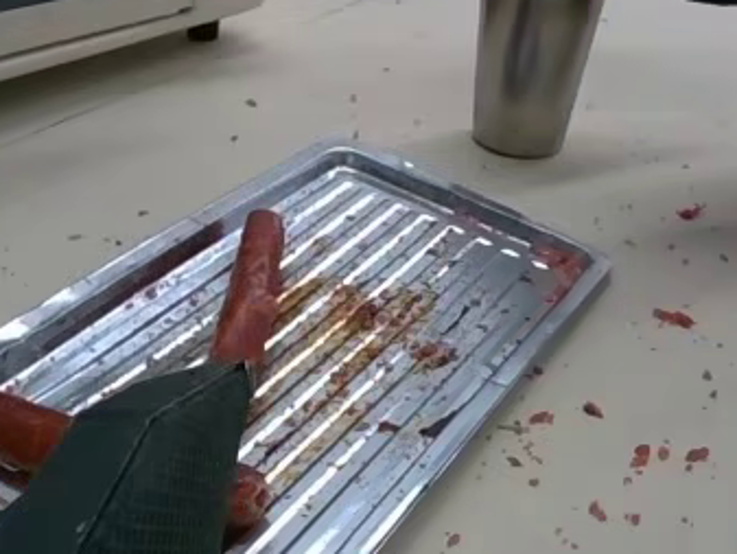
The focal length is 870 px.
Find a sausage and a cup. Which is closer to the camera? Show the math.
Sausage: pixel (252, 294), depth ≈ 28.4 cm
Cup: pixel (539, 20), depth ≈ 38.3 cm
Depths: 28.4 < 38.3
Answer: sausage
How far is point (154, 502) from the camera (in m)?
0.074
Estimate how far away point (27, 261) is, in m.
0.309
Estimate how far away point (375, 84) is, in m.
0.486
